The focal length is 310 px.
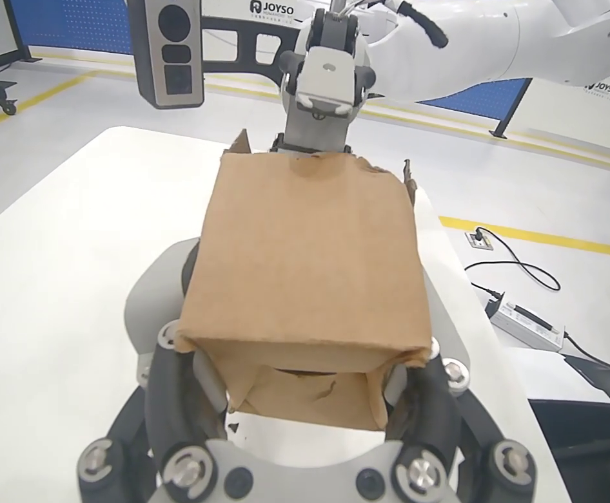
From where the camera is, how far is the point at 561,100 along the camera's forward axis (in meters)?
2.837

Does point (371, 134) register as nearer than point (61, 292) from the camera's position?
No

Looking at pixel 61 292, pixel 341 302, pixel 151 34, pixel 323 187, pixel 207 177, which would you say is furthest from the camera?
pixel 207 177

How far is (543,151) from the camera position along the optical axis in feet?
9.135

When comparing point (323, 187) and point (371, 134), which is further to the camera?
point (371, 134)

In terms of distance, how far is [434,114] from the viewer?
296.1cm

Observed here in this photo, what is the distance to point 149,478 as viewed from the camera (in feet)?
0.231

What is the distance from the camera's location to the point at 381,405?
0.318 feet

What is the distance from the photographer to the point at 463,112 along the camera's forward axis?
291.3 cm

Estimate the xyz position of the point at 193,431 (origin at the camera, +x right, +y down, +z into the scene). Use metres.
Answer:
(-0.025, 0.041, 0.067)

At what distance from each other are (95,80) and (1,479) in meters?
3.134

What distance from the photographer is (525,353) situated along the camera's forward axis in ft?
2.162

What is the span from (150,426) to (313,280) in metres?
0.055

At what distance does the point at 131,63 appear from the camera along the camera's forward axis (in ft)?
8.849

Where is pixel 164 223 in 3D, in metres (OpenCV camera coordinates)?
(-0.177, -0.036, 0.389)

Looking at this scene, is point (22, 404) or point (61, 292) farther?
point (61, 292)

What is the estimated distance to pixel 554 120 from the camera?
295.8 centimetres

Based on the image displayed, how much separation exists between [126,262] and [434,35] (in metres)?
0.345

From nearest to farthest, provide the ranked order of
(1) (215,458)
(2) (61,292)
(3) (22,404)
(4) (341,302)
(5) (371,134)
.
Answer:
(1) (215,458)
(4) (341,302)
(3) (22,404)
(2) (61,292)
(5) (371,134)

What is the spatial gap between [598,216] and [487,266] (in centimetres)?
129.4

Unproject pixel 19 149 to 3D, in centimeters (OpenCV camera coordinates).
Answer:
(-149.5, -54.1, 156.1)

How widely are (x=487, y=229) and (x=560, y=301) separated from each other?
0.515m

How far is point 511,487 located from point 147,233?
394 mm
